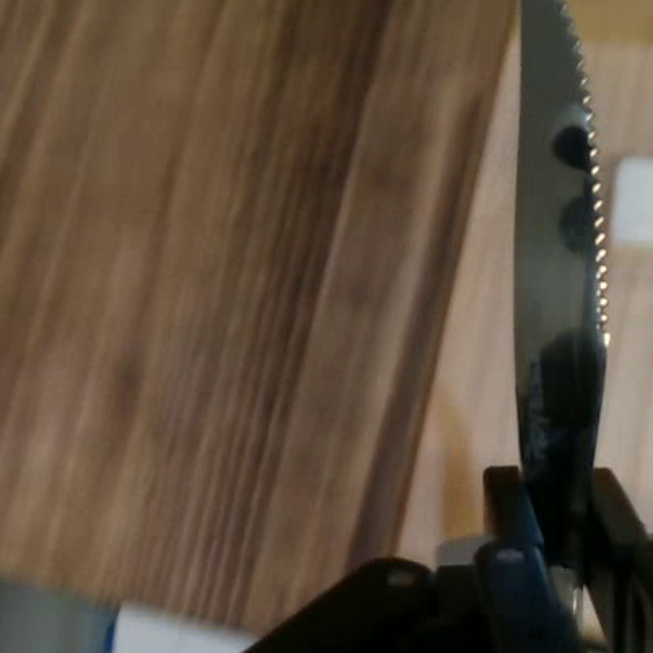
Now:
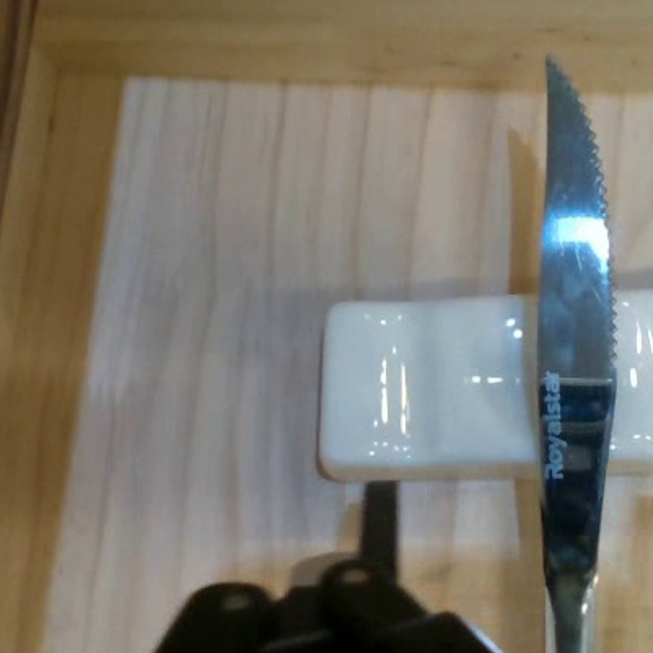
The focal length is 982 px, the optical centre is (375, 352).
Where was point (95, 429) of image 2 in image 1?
[478, 228]
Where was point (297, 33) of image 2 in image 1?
[611, 18]
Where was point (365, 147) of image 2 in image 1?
[639, 83]
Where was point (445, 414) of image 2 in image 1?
out of view
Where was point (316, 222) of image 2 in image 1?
[608, 123]
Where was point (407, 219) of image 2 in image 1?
out of view
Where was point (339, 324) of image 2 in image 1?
[621, 172]
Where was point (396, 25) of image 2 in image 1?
out of view
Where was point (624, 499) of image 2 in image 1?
out of view
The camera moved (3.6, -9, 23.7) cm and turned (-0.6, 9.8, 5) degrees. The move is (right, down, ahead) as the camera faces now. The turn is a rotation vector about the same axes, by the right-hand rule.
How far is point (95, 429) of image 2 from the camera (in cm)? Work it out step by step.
Match in image 1: (478, 228)
Lens distortion: small
Without the rotation = (478, 228) rotated by (0.6, -9.8, -5) degrees = (298, 217)
Parallax in y = 217 - 429 = -212 px
Pixels from centre = 217 - 352 = -135 px
Depth = (focal length * move down - pixels from centre * move ahead) / parallax = (982 * (-9) - (-135) * 23.7) / (-212) = (-8838 - (-3199.5)) / (-212) = -5638.5 / (-212) = 26.6 cm
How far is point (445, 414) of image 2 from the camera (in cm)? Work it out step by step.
Match in image 1: out of view, so can't triangulate
Depth by eye ≈ 23.8 cm
